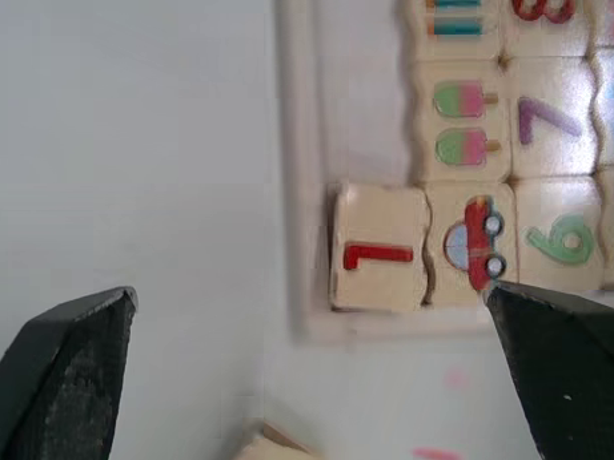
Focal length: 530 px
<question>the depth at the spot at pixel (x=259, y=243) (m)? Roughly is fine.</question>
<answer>In camera coordinates, the spot at pixel (x=259, y=243) has a depth of 0.15 m.</answer>
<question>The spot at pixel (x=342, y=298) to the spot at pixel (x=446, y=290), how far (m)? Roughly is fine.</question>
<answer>Straight-line distance, the spot at pixel (x=342, y=298) to the spot at pixel (x=446, y=290): 0.03 m.</answer>
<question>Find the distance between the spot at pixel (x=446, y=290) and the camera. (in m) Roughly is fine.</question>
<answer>Along the camera's viewing axis, the spot at pixel (x=446, y=290) is 0.16 m out.</answer>
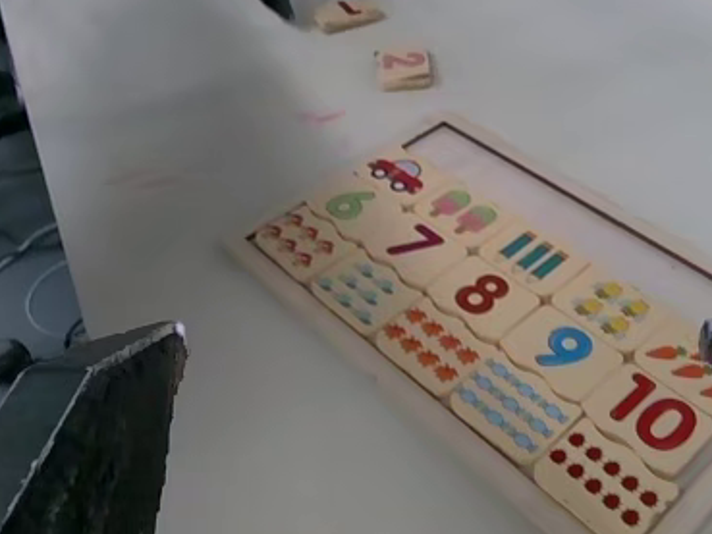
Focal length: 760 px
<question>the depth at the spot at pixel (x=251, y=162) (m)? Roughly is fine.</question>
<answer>In camera coordinates, the spot at pixel (x=251, y=162) has a depth of 0.35 m.</answer>
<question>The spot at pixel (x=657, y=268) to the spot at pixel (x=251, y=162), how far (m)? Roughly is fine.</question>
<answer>Straight-line distance, the spot at pixel (x=657, y=268) to the spot at pixel (x=251, y=162): 0.18 m.</answer>
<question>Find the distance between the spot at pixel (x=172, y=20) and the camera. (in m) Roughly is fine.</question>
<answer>Along the camera's viewing axis, the spot at pixel (x=172, y=20) is 0.46 m out.</answer>
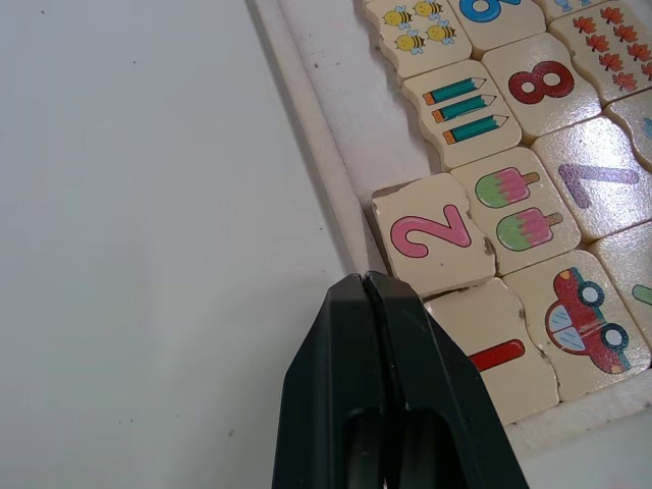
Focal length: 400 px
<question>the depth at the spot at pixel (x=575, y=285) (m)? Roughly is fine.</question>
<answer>In camera coordinates, the spot at pixel (x=575, y=285) has a depth of 0.11 m.</answer>
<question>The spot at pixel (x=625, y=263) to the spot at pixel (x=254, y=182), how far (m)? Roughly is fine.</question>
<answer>Straight-line distance, the spot at pixel (x=625, y=263) to the spot at pixel (x=254, y=182): 0.11 m.</answer>
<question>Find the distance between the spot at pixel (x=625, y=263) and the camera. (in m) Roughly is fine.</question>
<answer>Along the camera's viewing axis, the spot at pixel (x=625, y=263) is 0.11 m out.</answer>
